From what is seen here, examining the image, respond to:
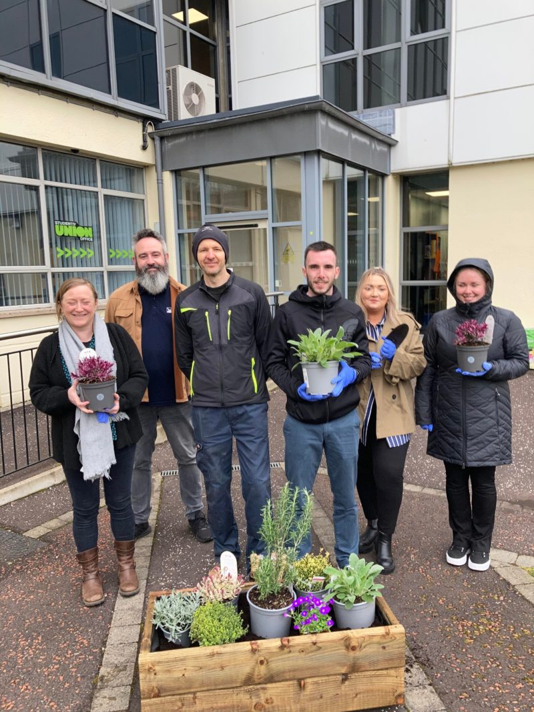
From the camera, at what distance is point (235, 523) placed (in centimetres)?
353

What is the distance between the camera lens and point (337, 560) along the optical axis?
3330mm

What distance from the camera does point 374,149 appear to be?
1029cm

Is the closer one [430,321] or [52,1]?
[430,321]

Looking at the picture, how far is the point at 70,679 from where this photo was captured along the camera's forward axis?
2.66 m

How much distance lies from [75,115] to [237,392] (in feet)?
23.0

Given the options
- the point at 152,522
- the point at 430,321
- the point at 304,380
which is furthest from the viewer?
the point at 152,522

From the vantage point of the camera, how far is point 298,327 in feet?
10.5

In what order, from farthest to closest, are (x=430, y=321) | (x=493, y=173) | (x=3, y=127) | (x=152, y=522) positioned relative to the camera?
(x=493, y=173) → (x=3, y=127) → (x=152, y=522) → (x=430, y=321)

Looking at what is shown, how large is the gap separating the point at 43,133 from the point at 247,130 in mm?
3253

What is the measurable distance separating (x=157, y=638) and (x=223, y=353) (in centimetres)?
154

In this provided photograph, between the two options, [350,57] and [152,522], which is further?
[350,57]

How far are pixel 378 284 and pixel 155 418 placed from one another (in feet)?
5.94

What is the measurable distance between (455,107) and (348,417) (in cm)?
890

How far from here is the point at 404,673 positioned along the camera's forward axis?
103 inches

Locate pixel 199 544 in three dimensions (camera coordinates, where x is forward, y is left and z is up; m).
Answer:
(3.95, 0.49, -1.36)

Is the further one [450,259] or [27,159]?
[450,259]

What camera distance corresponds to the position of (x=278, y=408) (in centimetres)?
744

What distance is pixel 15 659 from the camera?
2.81 metres

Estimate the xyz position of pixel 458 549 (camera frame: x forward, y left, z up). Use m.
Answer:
(3.61, -1.26, -1.28)

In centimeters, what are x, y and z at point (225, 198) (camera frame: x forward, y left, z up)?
(1008, 77, 290)

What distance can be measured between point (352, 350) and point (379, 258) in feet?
28.8

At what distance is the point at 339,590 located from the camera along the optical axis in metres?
2.51
